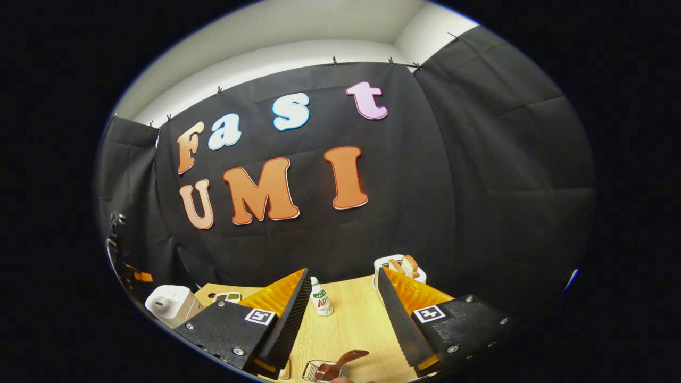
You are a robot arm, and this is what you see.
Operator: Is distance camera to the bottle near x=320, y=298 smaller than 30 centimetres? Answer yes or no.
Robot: no
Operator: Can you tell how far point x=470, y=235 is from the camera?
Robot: 67.6 centimetres
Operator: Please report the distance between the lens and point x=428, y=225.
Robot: 80.7 centimetres
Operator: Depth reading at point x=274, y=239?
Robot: 77.7 centimetres
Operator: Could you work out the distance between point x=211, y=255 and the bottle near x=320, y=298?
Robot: 81.5 centimetres
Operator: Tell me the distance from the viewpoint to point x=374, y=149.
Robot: 79.1 centimetres
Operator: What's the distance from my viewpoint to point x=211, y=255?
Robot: 76.8 centimetres
